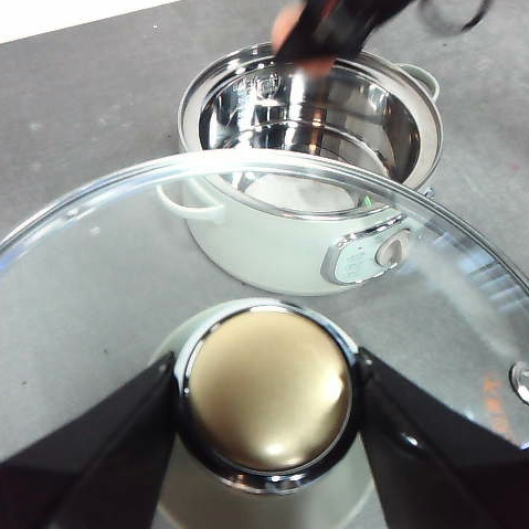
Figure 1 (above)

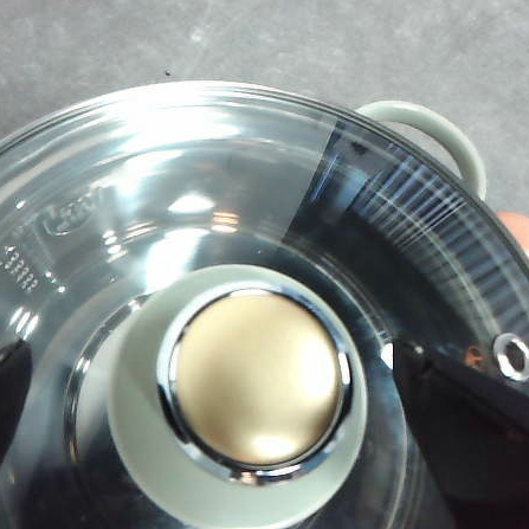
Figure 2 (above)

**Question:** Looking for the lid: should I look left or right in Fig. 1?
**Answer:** Left

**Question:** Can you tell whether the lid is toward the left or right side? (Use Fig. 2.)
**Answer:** Left

